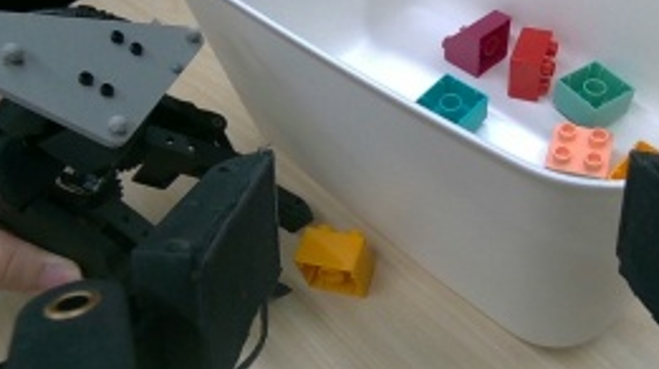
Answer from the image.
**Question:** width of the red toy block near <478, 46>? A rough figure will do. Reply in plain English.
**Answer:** Somewhere near 42 mm.

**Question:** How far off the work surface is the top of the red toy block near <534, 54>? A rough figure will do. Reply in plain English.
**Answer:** It reaches 37 mm.

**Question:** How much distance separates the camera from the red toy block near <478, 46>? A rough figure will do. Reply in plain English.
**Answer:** It's about 340 mm away.

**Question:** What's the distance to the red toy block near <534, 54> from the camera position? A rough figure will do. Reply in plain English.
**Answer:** Close to 323 mm.

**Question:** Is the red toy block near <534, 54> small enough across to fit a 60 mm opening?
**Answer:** Yes.

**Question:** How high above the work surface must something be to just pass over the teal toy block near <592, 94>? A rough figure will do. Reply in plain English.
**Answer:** Its top is 29 mm up.

